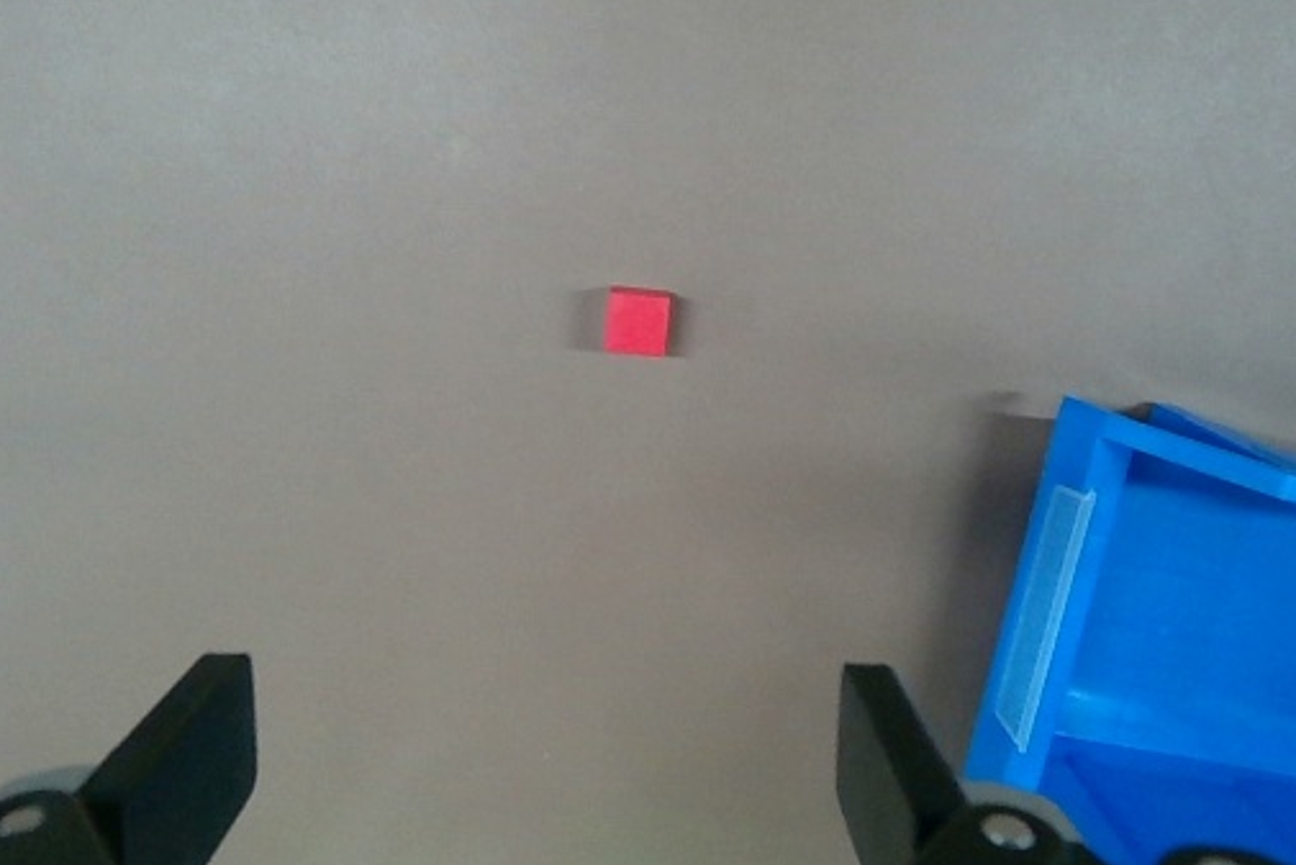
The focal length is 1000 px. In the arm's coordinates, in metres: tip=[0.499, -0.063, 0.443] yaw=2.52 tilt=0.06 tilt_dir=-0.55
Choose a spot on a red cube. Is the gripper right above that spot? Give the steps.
Red cube: at (640, 311)
Spot straight below the gripper: (639, 386)
Gap right in the picture ≈ 0.002 m
Gap up in the picture ≈ 0.046 m
Picture right, in the arm's axes = (cos(yaw), sin(yaw)) = (cos(2.52), sin(2.52)) = (-0.813, 0.582)
Picture up, in the arm's axes = (-sin(yaw), cos(yaw)) = (-0.582, -0.813)
Move = gap right × picture right + gap up × picture up = 0.002 × (-0.813, 0.582) + 0.046 × (-0.582, -0.813) = (-0.028, -0.036) m
Target = tip + move = (0.499, -0.063) + (-0.028, -0.036) = (0.471, -0.099) m
Length of the move = √((-0.028)² + (-0.036)²) = 0.046 m
Lined up (within 0.02 m)? 0.046 ≥ 0.02, so no
